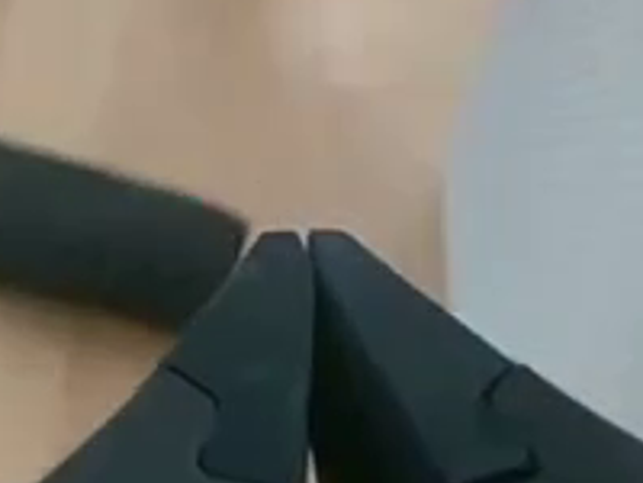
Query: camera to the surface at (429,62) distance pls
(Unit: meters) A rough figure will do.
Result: around 0.47 m
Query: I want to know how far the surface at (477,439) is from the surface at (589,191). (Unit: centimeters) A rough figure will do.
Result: around 19 cm
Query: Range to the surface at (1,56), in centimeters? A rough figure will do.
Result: around 41 cm
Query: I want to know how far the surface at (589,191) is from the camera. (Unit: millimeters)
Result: around 247 mm
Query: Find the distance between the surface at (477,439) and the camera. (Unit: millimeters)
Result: around 68 mm
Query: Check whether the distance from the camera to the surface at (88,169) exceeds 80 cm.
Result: no
